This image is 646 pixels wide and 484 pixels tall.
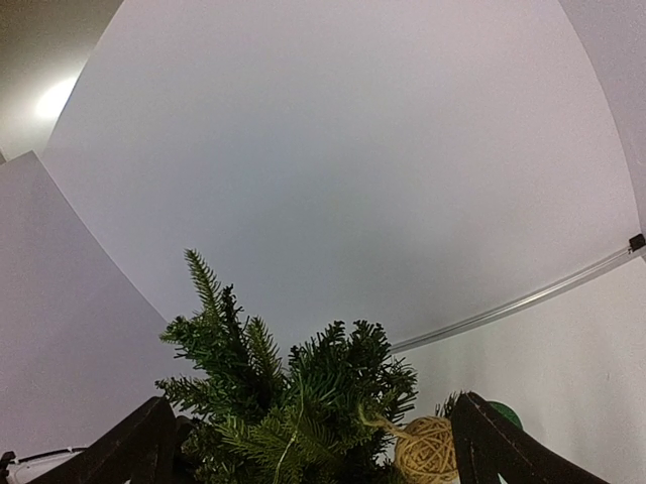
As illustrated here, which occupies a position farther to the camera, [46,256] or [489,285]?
[46,256]

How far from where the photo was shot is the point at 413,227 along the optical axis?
0.583 m

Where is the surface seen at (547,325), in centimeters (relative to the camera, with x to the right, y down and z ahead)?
(37.6, 13.4, 46.6)

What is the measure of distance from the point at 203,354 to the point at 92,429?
72.6 centimetres

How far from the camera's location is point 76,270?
2.618 feet

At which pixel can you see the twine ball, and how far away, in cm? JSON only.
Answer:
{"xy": [425, 449], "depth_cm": 20.2}

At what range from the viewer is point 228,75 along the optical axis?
54.0 cm

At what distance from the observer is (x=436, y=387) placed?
1.742 ft

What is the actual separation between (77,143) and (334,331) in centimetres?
84.5

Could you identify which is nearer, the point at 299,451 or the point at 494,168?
the point at 299,451

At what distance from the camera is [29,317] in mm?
642

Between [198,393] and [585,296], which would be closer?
[198,393]

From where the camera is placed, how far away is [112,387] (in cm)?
74.2

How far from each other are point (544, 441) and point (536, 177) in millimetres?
388

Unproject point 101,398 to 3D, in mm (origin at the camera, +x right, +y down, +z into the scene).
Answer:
(-544, 397, 705)

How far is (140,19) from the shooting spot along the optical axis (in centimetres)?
52.4

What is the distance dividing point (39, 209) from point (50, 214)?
0.038 meters

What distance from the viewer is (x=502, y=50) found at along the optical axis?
1.285ft
